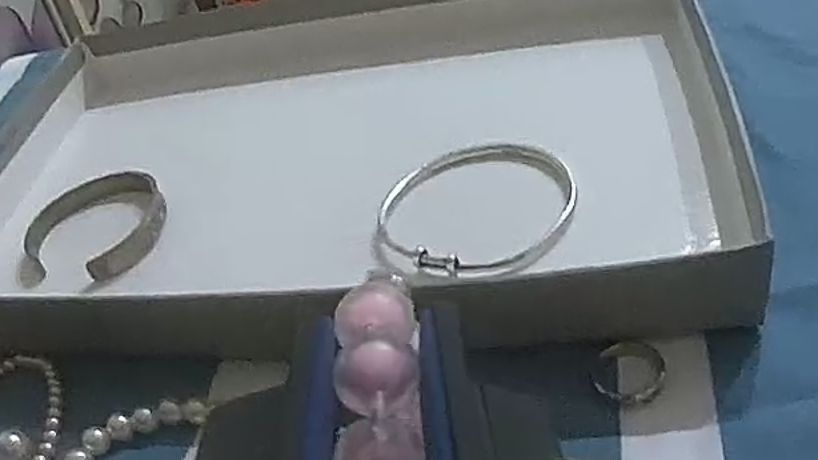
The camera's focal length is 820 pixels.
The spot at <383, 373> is 11 centimetres above the bed.
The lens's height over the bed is 20 centimetres.
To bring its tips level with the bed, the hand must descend 10 centimetres.
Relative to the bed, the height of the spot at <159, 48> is 2 centimetres.
